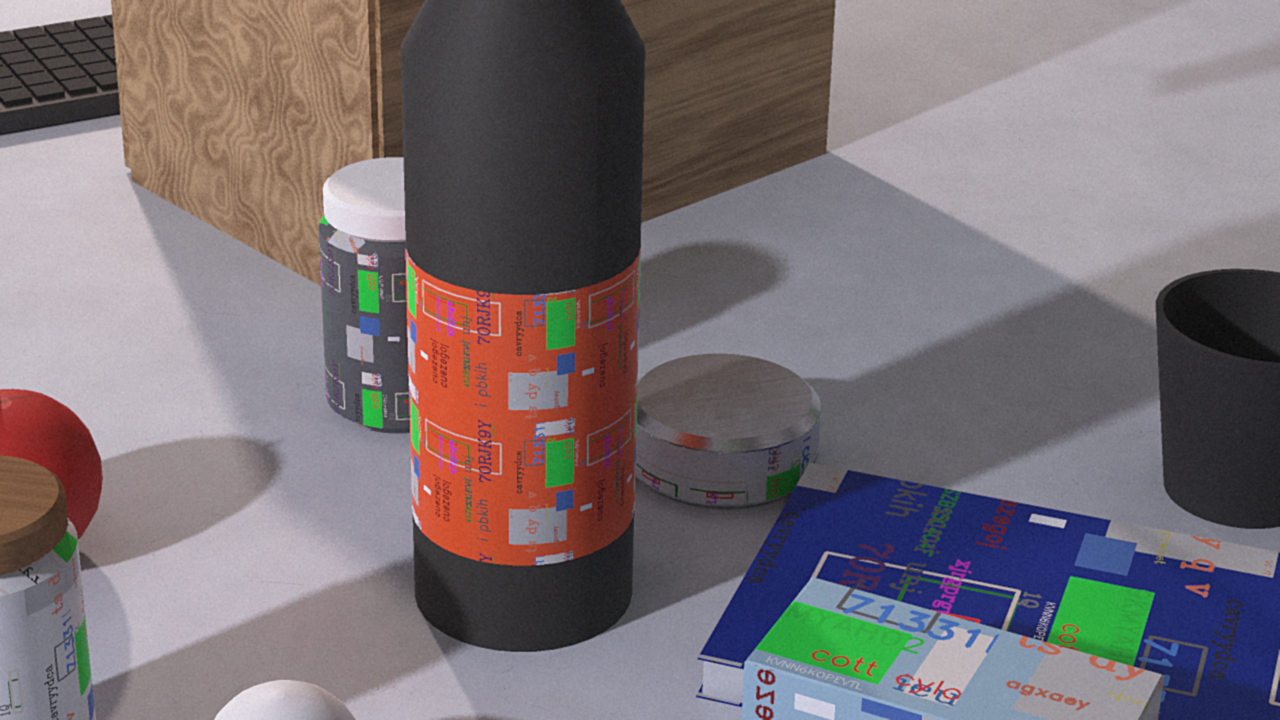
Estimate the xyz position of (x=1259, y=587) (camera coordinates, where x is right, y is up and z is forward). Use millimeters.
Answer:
(245, -90, 968)

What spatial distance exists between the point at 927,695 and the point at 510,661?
0.655 feet

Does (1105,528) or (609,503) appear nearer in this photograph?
(609,503)

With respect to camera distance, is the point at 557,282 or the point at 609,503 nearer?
the point at 557,282

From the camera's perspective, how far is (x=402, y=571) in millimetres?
998

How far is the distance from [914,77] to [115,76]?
0.481 meters

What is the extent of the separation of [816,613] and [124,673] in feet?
0.895

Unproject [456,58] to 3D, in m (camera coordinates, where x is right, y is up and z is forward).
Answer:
(-0.064, 0.104, 0.846)

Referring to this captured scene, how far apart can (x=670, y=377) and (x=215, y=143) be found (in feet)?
1.047

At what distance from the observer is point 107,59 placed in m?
1.459

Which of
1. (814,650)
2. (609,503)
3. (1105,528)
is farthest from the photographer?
(1105,528)

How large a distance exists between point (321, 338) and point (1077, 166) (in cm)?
46.2

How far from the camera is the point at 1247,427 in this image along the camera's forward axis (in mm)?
1010

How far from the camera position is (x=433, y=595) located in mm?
956

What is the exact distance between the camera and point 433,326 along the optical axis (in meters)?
0.898

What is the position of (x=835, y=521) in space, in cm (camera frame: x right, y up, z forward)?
(8.0, -6.6, 100.5)

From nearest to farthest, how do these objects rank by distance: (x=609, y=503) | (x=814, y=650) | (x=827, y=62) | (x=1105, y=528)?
(x=814, y=650) < (x=609, y=503) < (x=1105, y=528) < (x=827, y=62)

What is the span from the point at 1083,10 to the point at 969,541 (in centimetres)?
71.0

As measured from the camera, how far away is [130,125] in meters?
1.319

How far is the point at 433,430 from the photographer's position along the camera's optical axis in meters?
0.920

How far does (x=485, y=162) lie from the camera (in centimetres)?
85.4

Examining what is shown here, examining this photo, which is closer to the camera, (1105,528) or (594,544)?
(594,544)

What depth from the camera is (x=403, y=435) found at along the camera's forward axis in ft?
3.598
